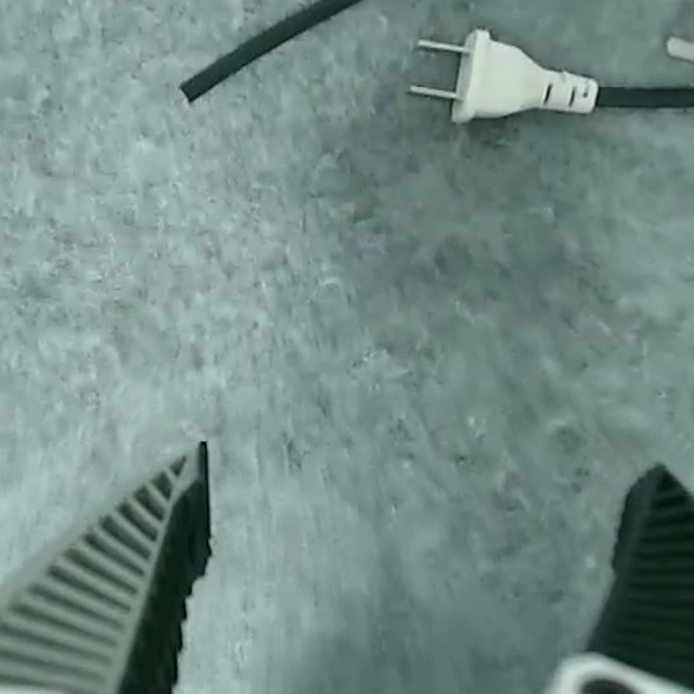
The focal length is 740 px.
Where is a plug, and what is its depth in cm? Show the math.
Position in the image: (502, 82)
Opposite edges: (500, 43), (506, 115)
Span in the image = √((506 - 500)² + (115 - 43)²) = 72 px
True span ≈ 1.9 cm
Distance from the camera = focal length · true span / span in the image = 740 · 1.9 / 72 = 19.5 cm
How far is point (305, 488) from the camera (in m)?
0.233
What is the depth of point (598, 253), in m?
0.225
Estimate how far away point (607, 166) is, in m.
0.223
